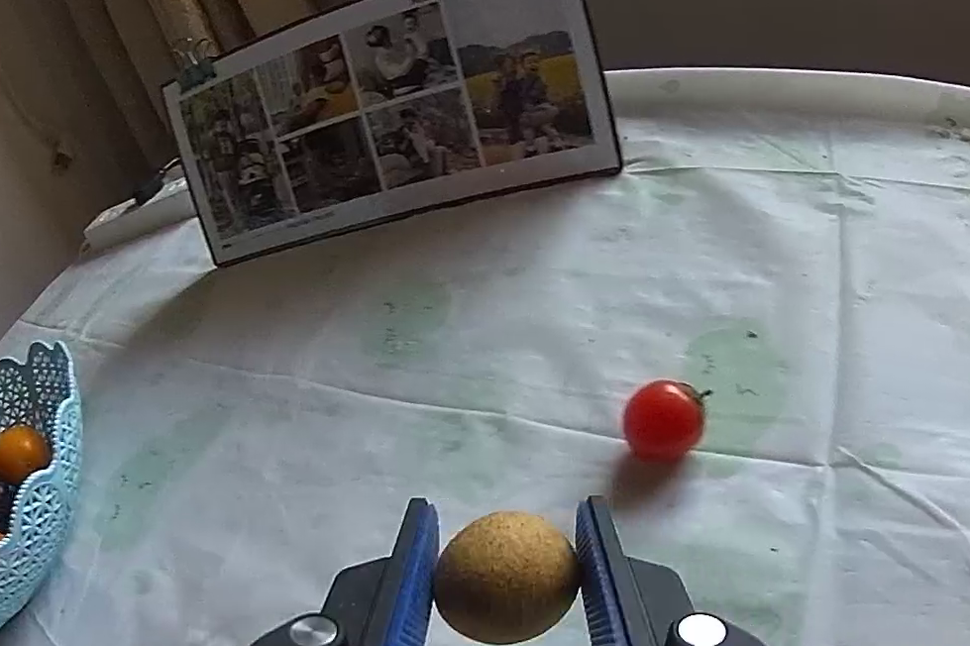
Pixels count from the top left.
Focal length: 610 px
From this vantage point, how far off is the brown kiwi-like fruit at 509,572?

0.107 m

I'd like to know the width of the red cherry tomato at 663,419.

0.026 m

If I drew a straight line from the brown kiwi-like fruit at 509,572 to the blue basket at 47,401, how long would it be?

0.346 m

